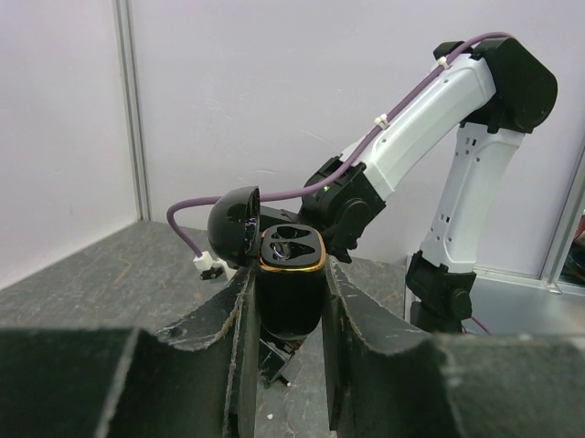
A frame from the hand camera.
Query: Compute the norm of the vector from the spot at pixel (105,271) to the spot at pixel (377,249). Report lengths in centimetres. Leave out the unit.
Result: 60.3
Query: Is it the spot at pixel (377,249) or the spot at pixel (485,208) that's farther from the camera?
Result: spot at pixel (377,249)
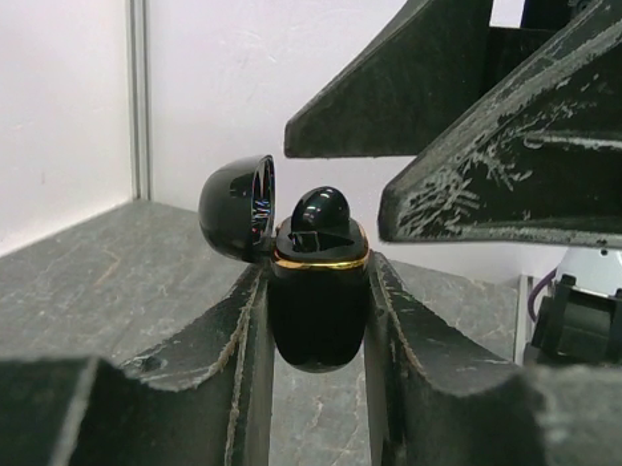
Query: Compute the norm of the vector from the spot at pixel (408,357) to the spot at pixel (410,248). Report lengths in centimetres. Leave out the unit.
Result: 79.6
Query: Is it the spot at pixel (410,248) or the spot at pixel (534,235) that's farther from the camera?
Result: spot at pixel (410,248)
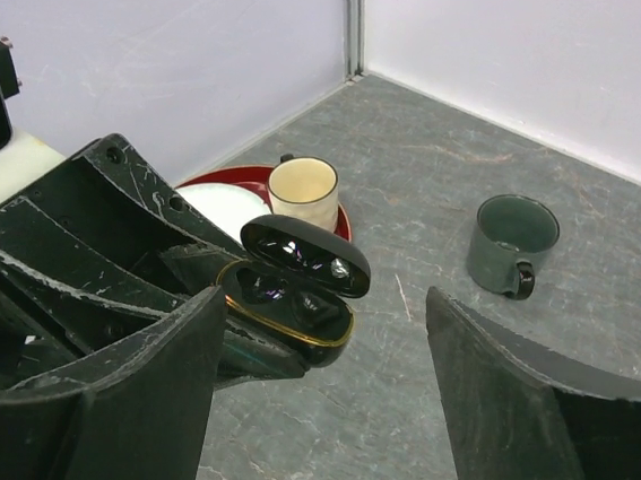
Query: Compute the norm of the vector from the spot at pixel (161,236) to the spot at pixel (511,58). Report lengths in centimetres. Leave out the unit.
Result: 69.7
Query: Is it the spot at pixel (511,58) or the spot at pixel (455,310) that's farther from the camera?
Result: spot at pixel (511,58)
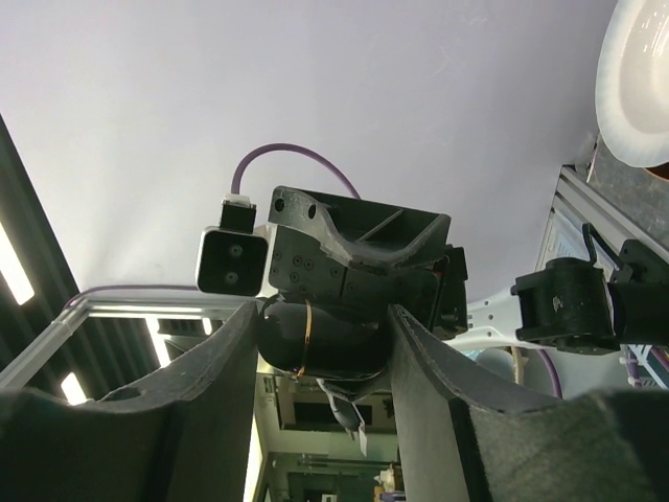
Query: Compute the norm of the vector from the spot at pixel (385,43) to the spot at pixel (645,188). Report lengths in centimetres. Leave out the unit.
Result: 37.9
Query: Is it the spot at pixel (645,188) or the spot at pixel (44,299) that's farther from the camera?
Result: spot at pixel (44,299)
